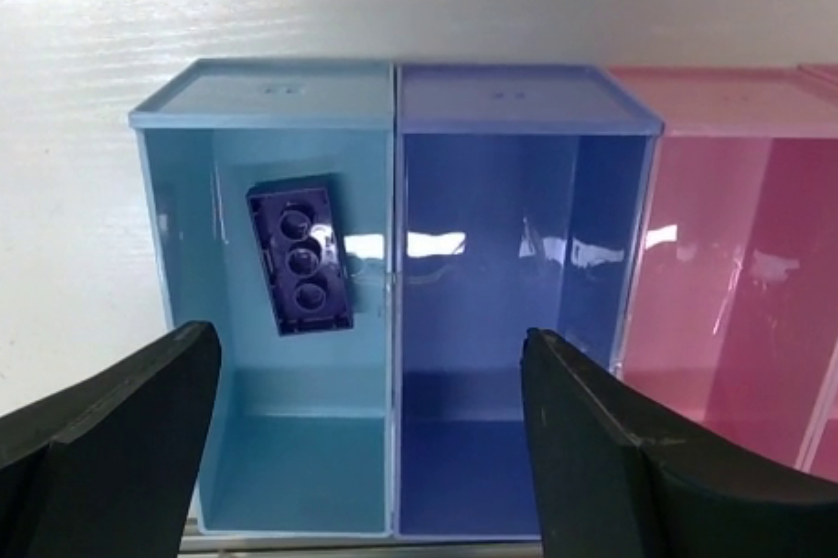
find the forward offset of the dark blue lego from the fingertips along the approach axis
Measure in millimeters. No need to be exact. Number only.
101
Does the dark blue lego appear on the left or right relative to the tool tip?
left
